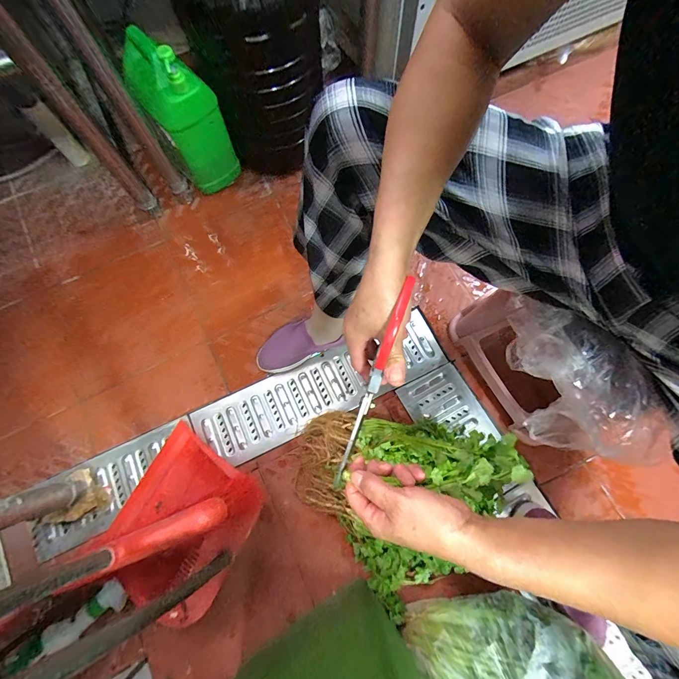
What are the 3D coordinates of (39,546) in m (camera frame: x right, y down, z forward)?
(-0.582, 0.400, 0.637)

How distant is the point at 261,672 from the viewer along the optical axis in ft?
1.790

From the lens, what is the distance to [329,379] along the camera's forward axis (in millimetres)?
752

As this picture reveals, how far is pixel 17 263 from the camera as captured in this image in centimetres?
78.1

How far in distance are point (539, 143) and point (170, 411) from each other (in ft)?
2.569

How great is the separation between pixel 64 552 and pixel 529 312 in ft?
3.073

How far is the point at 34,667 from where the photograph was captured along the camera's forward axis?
0.518 metres

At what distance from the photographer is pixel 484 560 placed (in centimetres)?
26.3

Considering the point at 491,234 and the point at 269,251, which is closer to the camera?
the point at 491,234

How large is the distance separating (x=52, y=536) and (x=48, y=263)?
0.599 metres

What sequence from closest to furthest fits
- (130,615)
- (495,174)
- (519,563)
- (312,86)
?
1. (519,563)
2. (495,174)
3. (130,615)
4. (312,86)

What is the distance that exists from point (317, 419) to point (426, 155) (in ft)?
1.767

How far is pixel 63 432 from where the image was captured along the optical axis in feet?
2.284

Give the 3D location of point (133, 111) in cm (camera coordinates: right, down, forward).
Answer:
(-41.6, -46.2, 66.5)

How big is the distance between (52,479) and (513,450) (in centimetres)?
83.5

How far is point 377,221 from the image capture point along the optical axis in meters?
0.313

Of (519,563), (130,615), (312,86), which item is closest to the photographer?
(519,563)

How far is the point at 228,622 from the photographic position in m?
0.619

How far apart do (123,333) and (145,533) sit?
1.633ft

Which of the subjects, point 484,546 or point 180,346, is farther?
point 180,346

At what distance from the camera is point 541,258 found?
385 millimetres

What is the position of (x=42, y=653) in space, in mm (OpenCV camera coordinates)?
(-476, 503, 527)

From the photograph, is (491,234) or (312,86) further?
(312,86)
